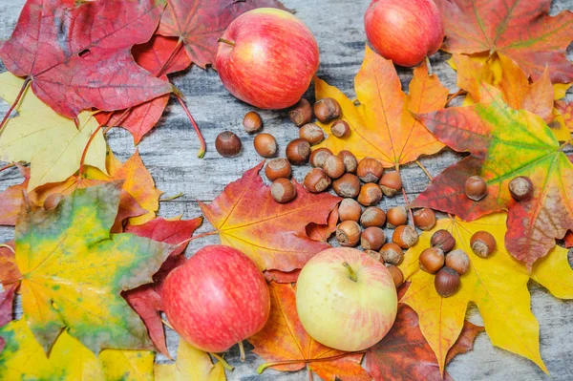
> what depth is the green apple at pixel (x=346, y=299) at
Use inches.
22.5 inches
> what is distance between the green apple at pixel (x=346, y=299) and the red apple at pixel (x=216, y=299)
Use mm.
89 millimeters
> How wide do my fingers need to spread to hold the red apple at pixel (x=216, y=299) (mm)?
72 millimeters
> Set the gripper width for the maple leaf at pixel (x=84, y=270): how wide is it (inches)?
4.2 inches
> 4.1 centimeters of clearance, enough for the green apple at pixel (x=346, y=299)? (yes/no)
no
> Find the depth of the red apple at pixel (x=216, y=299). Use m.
0.568 meters
